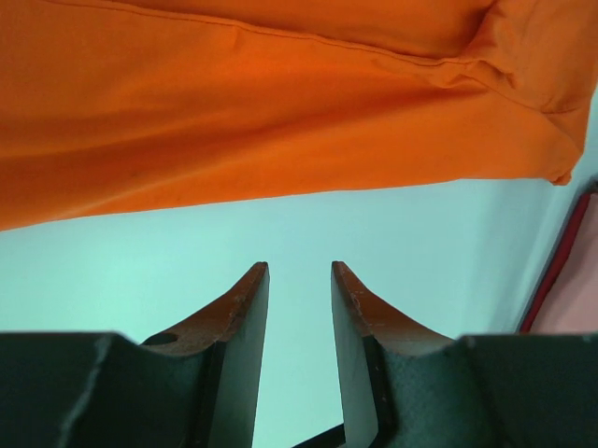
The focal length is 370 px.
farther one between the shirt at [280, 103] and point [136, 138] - The shirt at [280, 103]
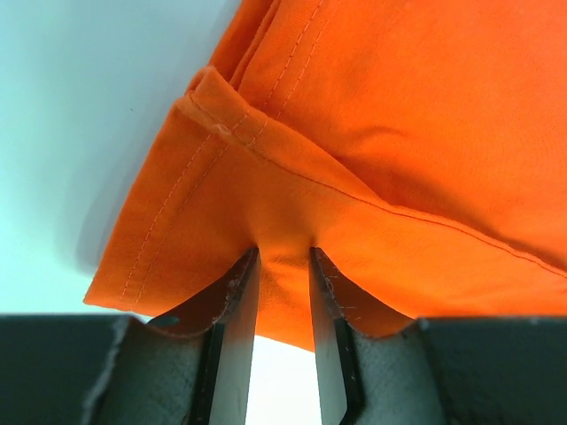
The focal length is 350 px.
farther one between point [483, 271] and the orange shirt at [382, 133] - Point [483, 271]
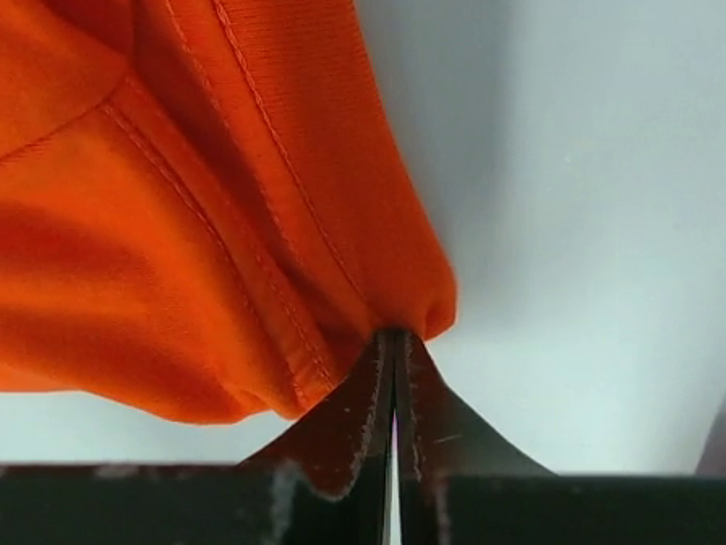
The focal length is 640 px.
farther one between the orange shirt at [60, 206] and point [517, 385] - Point [517, 385]
